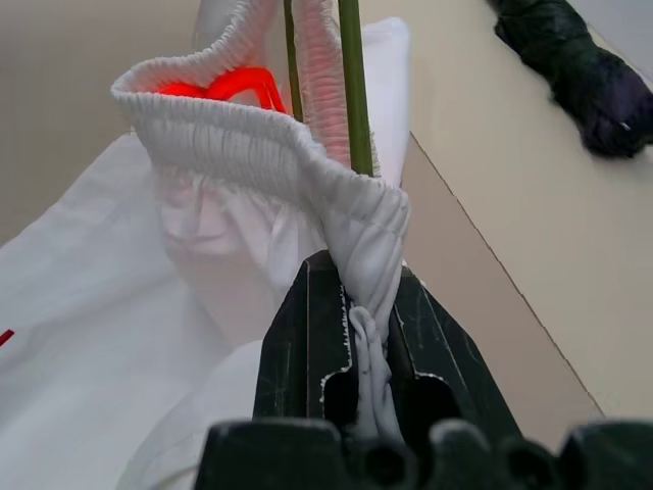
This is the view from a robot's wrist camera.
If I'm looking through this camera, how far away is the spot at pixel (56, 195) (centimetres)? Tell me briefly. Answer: Looks like 24.5 centimetres.
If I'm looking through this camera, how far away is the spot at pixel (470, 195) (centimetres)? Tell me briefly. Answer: Looks like 32.5 centimetres.
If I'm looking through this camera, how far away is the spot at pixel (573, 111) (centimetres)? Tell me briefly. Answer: Looks like 41.7 centimetres.
